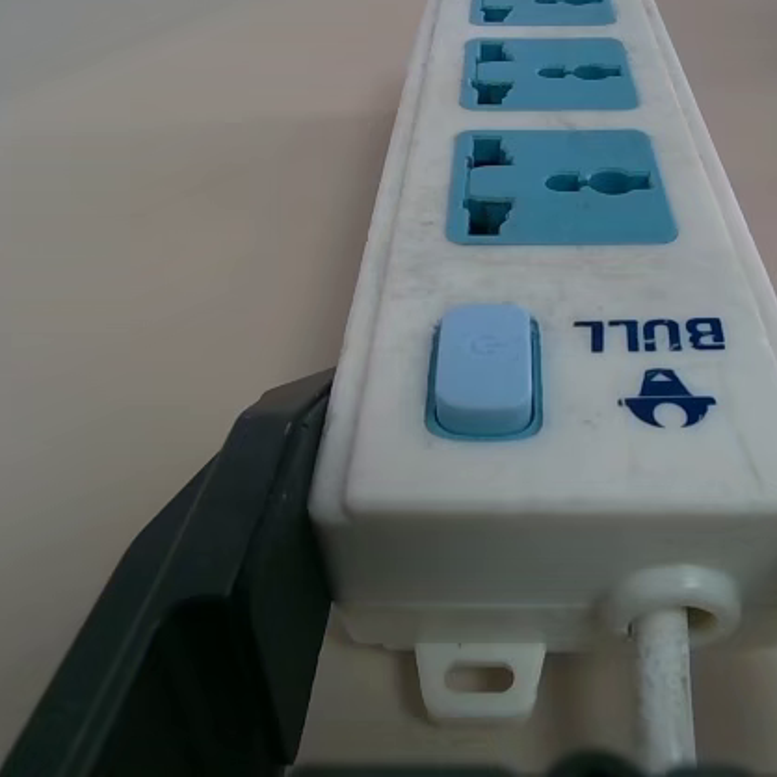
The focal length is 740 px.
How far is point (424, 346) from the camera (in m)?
0.088
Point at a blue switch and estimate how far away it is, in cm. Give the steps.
Position in the image: (484, 391)
Endpoints: (432, 371), (536, 371)
Size in pixels = 536 - 432 = 104 px
Physical size ≈ 1.1 cm
Distance = focal length * physical size / size in pixels = 740 * 1.1 / 104 = 7.8 cm
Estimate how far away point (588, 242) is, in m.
0.102
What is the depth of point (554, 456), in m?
0.076
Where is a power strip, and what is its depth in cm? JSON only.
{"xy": [580, 447], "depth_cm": 7.6}
